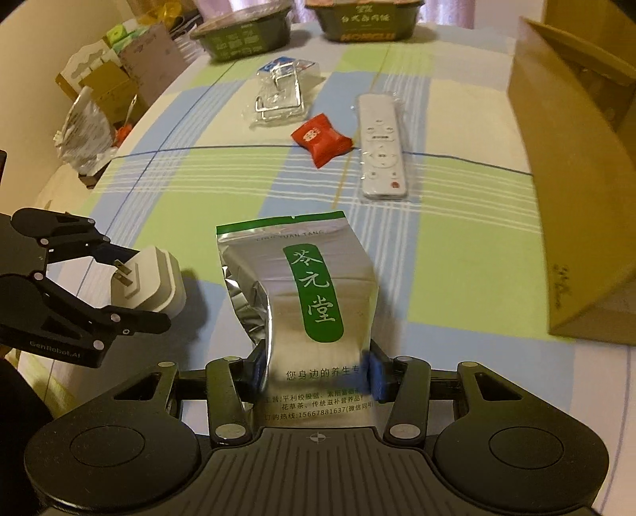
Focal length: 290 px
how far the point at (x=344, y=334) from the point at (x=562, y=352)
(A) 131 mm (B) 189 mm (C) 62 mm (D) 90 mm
B
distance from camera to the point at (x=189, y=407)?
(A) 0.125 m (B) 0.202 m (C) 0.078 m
B
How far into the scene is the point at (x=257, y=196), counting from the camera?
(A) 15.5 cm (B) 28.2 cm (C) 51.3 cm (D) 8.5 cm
B
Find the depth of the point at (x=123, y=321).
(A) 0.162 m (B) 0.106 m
A
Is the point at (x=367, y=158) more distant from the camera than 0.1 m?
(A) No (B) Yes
B
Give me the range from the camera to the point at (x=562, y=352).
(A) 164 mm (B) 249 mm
A
